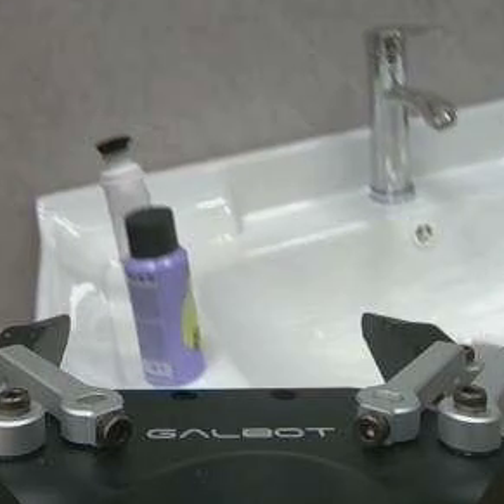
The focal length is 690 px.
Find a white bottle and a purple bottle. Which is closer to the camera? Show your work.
White bottle: pixel (123, 177), depth ≈ 59.5 cm
Purple bottle: pixel (158, 276), depth ≈ 45.3 cm
Depths: 45.3 < 59.5
Answer: purple bottle
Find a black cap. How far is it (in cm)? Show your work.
Position in the image: (151, 226)
Edge pixels: (147, 208), (156, 256)
Size in the image = √((156 − 147)² + (256 − 208)²) = 49 px
Physical size ≈ 3.3 cm
Depth = focal length × physical size ÷ size in the image = 690 × 3.3 ÷ 49 = 46.5 cm
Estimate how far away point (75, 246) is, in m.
0.72
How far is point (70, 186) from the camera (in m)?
0.78
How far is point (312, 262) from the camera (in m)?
0.71
